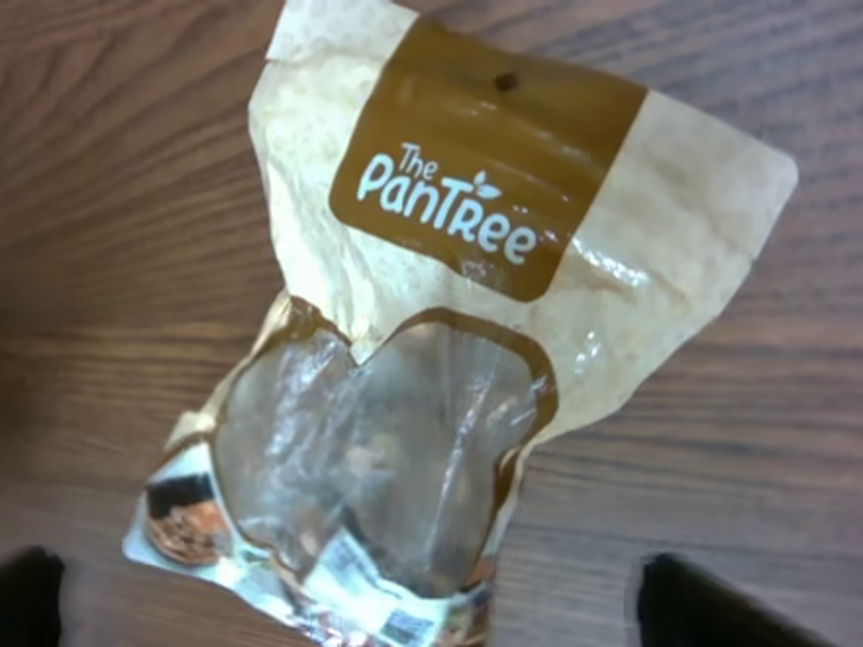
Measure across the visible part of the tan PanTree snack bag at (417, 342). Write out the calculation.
Physical size ≈ 21.3 cm
Opposite edges: (281, 620), (555, 64)
Size in pixels = √((555 − 281)² + (620 − 64)²) = 620 px
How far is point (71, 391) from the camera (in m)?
0.306
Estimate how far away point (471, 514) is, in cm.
19.9
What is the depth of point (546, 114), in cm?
16.7
